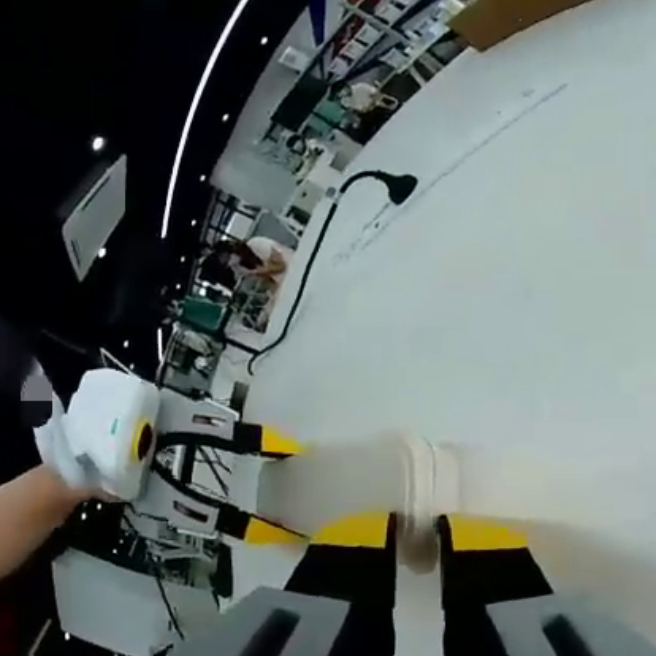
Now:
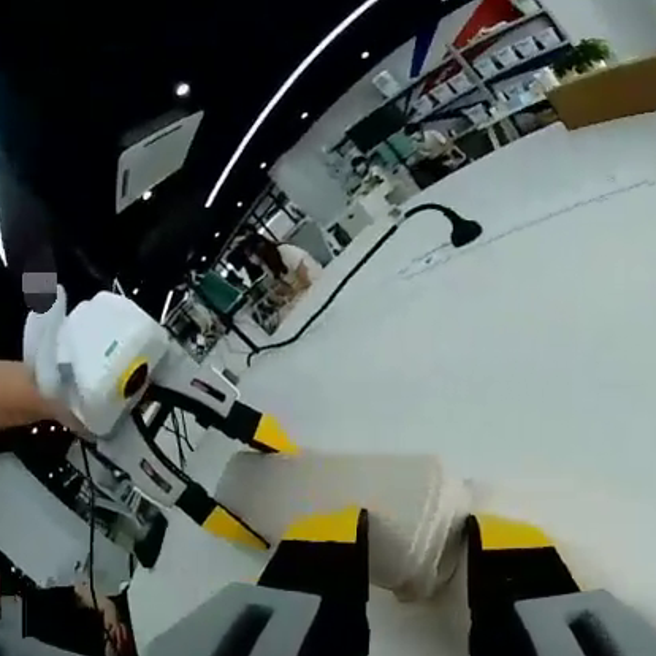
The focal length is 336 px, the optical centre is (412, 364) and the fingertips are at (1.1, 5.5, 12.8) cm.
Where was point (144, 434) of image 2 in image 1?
[170, 480]
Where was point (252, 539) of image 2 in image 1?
[295, 539]
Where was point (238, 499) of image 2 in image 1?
[274, 507]
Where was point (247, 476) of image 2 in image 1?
[277, 481]
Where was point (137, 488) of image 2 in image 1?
[182, 530]
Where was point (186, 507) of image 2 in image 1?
[227, 530]
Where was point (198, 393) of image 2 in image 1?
[202, 427]
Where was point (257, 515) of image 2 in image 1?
[292, 517]
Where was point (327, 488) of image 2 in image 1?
[339, 474]
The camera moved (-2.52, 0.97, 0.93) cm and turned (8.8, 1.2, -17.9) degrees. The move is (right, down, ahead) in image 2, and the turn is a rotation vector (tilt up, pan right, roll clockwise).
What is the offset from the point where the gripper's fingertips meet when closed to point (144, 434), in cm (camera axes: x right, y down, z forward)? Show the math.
Match in image 1: (170, 480)
Lens distortion: too large to triangulate
Estimated depth ~ 15.9 cm
Right of the camera ~ -17.0 cm
Down from the camera ~ 4.5 cm
Offset = (right, down, depth) - fingertips = (-17.0, 4.5, 15.9) - (1.1, 5.5, 12.8) = (-18.1, -1.0, 3.1) cm
Between the fingers? no
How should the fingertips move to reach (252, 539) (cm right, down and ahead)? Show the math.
Match in image 1: (295, 539)
Lens distortion: large, but it has little effect on this depth
Corrected for the turn = (295, 539) rotated by (-8.8, -1.2, 17.9) degrees = (215, 560)
Parallax in x = 215 - 252 = -37 px
Pixels from centre = 215 - 412 = -197 px
Depth = (focal length * move right - pixels from centre * move ahead) / parallax = (336 * (-2.52) - (-197) * 0.93) / (-37) = (-846.72 - (-183.21)) / (-37) = -663.51 / (-37) = 17.9 cm
Right of the camera ~ -10.4 cm
Down from the camera ~ 11.4 cm
Offset = (right, down, depth) - fingertips = (-10.4, 11.4, 17.9) - (1.1, 5.5, 12.8) = (-11.5, 5.9, 5.1) cm
Between the fingers? no
